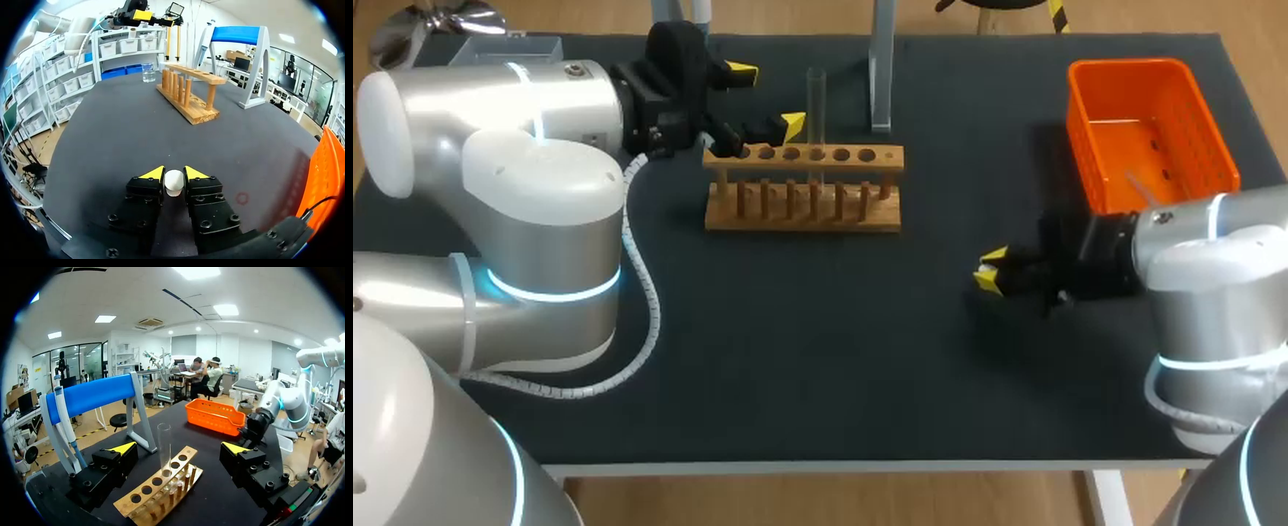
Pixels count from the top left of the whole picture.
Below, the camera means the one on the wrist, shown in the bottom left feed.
Calculate the distance from point 160,330 to the test tube located at 164,451. -> 522 centimetres.
How far back from the lens is the test tube located at 164,451? -> 18 centimetres.
Tell me how far it is between point 99,329 and point 238,318. -> 494 centimetres.
